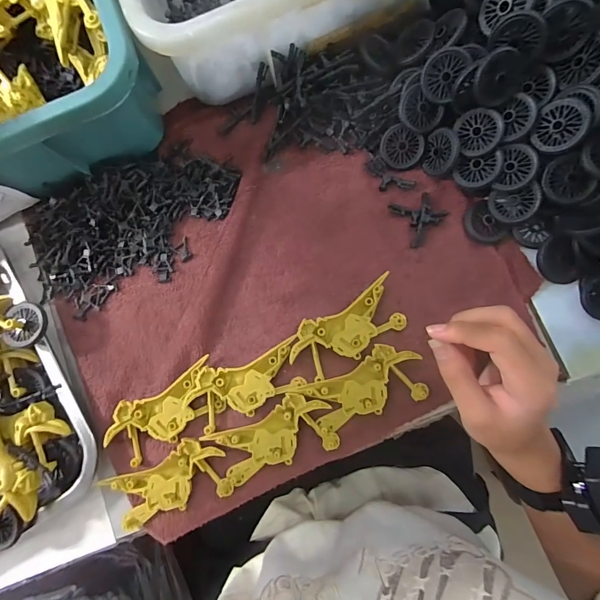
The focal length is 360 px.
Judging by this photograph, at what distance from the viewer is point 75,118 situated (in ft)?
0.841

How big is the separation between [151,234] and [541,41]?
0.343 metres

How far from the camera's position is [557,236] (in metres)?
0.289

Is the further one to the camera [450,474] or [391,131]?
[450,474]

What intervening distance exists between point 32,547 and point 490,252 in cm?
46.7

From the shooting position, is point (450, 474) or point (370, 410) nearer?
point (370, 410)

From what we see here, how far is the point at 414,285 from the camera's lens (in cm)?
30.6

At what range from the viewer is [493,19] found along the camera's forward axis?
0.266 m

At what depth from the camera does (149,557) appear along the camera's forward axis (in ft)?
1.624

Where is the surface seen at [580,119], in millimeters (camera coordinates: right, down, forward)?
(206, -132, 256)

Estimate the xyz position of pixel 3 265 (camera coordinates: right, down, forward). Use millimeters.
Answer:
(-269, -32, 328)

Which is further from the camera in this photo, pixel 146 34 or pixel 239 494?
pixel 239 494

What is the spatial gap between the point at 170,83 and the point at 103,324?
23.7 cm

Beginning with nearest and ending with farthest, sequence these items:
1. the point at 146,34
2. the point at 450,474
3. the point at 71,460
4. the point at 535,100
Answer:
the point at 146,34
the point at 535,100
the point at 71,460
the point at 450,474

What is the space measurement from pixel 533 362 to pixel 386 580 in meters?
0.200

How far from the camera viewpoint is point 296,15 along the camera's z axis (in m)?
0.274

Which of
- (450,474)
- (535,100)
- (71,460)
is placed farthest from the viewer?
(450,474)

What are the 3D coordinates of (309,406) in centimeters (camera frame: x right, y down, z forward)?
(0.8, 8.7, 29.1)

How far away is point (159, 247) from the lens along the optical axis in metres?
0.325

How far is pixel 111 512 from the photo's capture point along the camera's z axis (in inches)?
12.32

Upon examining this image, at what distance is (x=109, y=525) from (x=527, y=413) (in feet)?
1.122

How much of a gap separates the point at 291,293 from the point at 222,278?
2.42 inches

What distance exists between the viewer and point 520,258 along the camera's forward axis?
0.302 metres
